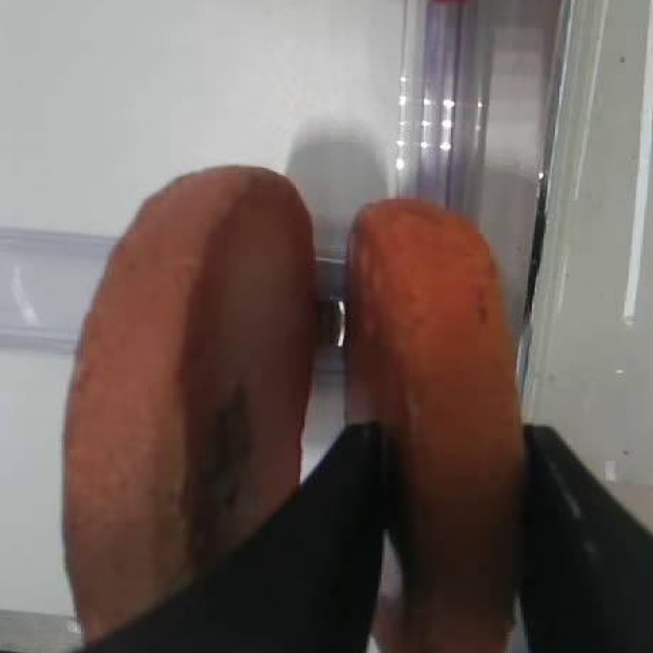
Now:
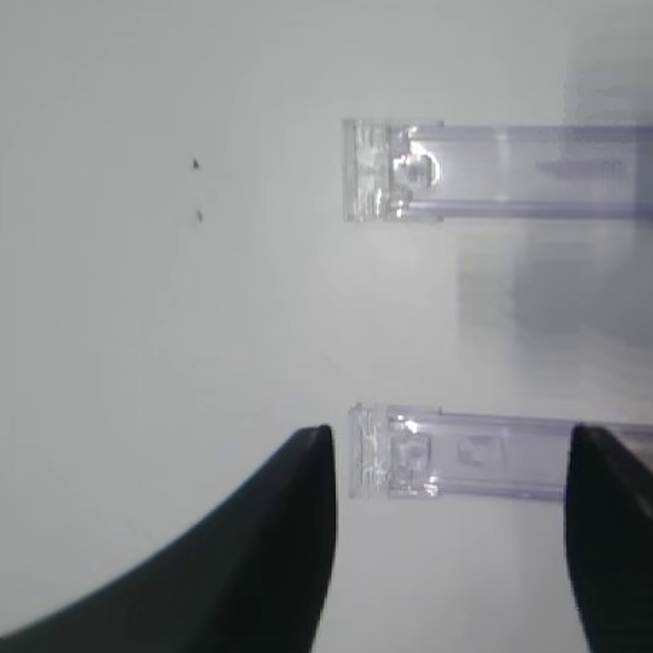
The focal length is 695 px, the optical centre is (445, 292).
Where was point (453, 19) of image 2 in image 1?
out of view
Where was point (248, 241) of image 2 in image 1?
out of view
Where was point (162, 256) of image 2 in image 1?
out of view
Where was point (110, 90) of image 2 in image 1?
out of view
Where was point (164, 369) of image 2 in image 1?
out of view
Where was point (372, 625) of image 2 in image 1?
out of view
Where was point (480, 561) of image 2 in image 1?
[6, 434]
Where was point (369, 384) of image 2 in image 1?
out of view
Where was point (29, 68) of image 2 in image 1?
out of view
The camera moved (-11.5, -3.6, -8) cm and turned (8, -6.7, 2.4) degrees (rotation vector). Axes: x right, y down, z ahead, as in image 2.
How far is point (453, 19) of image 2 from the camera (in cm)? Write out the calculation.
Same point in image 1: out of view, so can't triangulate
Depth ~ 25.3 cm
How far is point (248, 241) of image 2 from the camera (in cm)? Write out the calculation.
Same point in image 1: out of view, so can't triangulate
Depth ~ 27.8 cm
